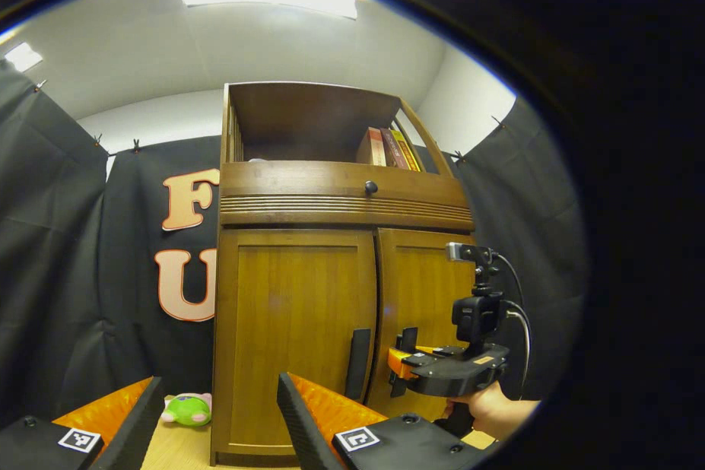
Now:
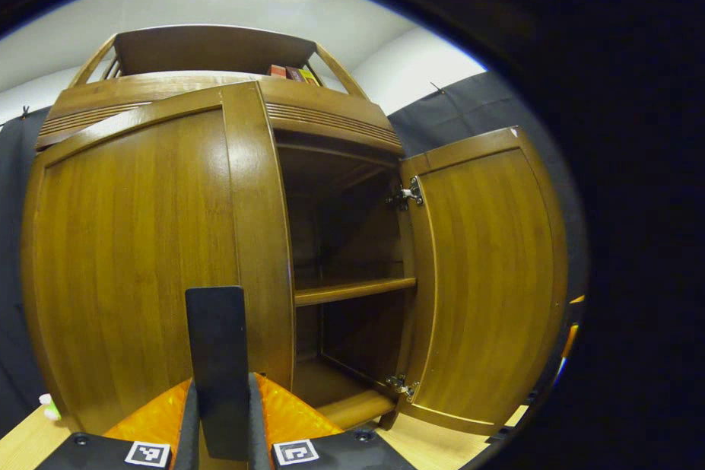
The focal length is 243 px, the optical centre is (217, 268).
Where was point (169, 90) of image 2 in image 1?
[316, 183]
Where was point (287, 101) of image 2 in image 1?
[394, 195]
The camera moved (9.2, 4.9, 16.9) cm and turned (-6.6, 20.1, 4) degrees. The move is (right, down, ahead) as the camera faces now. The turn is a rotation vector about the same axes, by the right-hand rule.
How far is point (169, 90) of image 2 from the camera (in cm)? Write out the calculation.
Match in image 1: (316, 183)
Lens distortion: too large to triangulate
Estimated depth ≈ 25.0 cm
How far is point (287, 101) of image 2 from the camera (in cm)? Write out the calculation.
Match in image 1: (394, 195)
Lens distortion: too large to triangulate
Estimated depth ≈ 27.2 cm
